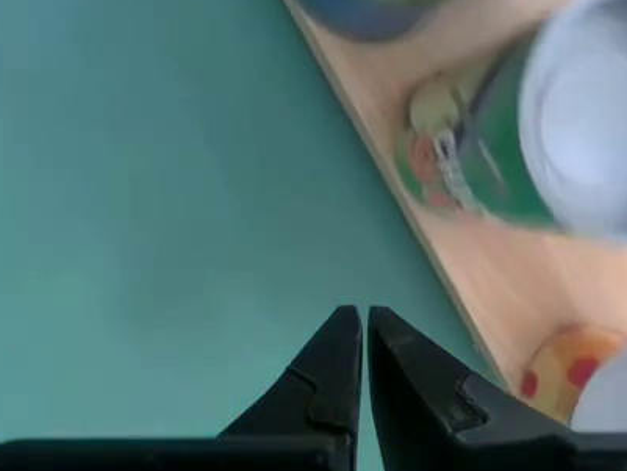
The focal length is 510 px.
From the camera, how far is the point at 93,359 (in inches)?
8.87

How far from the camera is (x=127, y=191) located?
22.3cm

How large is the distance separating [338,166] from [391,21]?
8.2 cm

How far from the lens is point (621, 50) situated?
12.7 cm

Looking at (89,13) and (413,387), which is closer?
(413,387)

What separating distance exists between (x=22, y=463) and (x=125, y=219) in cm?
20.1

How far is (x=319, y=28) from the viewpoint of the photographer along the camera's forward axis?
194mm

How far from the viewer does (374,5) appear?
15.9 centimetres

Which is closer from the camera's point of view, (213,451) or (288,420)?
(213,451)

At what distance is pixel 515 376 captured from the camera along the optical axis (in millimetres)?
221

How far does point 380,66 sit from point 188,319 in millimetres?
137

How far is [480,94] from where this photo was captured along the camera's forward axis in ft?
0.47

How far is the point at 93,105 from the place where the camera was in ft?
0.72

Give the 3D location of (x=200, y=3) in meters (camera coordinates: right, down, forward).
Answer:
(-0.049, -0.100, 0.224)

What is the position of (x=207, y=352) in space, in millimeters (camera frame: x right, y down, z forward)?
(-49, 54, 235)

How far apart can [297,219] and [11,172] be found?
12.2 cm

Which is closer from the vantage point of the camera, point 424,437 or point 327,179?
point 424,437

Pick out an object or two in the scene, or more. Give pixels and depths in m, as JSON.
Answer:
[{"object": "green-labelled can", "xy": [618, 100], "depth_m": 0.129}]
